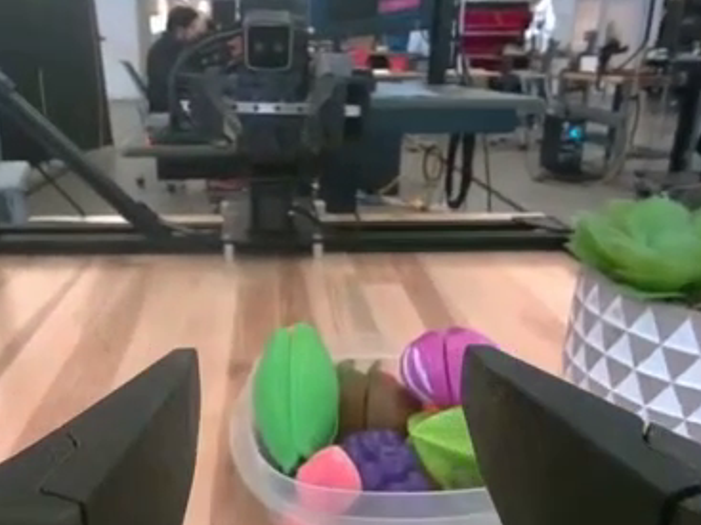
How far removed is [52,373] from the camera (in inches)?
18.26

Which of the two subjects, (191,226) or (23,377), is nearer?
(23,377)

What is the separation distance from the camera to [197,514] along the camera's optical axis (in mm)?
333

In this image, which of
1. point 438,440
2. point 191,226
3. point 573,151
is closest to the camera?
point 438,440

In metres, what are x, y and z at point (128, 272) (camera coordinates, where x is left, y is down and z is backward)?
(0.253, 0.011, -0.680)

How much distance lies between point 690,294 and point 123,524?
325 millimetres

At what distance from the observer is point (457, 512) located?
0.947 feet

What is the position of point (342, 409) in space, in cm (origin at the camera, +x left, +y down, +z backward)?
(0.6, 8.5, -36.2)

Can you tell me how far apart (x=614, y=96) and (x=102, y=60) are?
4242mm

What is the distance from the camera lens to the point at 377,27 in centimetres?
115.0

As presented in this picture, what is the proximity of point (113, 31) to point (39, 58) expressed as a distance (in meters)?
0.640

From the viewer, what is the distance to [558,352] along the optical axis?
21.55 inches

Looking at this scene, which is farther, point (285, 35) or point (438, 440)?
point (285, 35)

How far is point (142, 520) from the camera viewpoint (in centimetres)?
7.1

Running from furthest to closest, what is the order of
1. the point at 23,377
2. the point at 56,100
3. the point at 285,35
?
the point at 56,100 → the point at 285,35 → the point at 23,377

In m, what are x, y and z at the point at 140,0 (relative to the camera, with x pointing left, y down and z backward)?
(1.660, -2.065, -4.702)

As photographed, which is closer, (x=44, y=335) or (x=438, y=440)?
(x=438, y=440)

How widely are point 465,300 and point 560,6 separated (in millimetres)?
5319

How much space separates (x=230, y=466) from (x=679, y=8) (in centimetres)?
548.0

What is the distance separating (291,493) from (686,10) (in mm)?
5530

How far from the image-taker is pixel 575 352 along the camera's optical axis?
1.222 feet

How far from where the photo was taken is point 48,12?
4.431 metres

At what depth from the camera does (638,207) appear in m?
0.384
